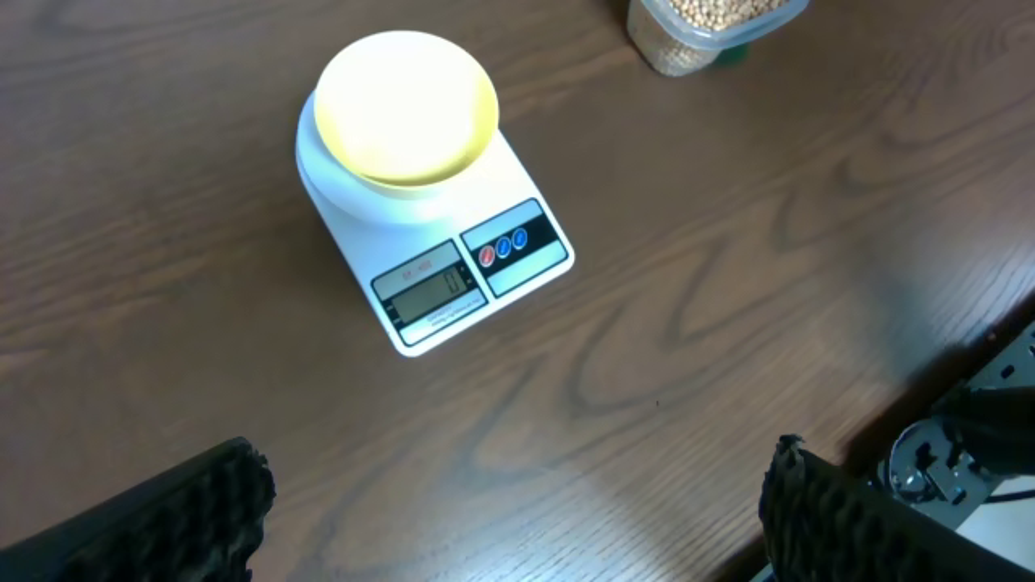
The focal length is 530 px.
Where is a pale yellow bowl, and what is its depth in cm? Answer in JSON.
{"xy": [405, 102], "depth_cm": 38.2}
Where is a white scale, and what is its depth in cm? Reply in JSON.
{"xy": [450, 261], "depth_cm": 38.2}
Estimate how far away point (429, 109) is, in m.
0.385
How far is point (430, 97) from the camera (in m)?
0.384
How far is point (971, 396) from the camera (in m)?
0.395
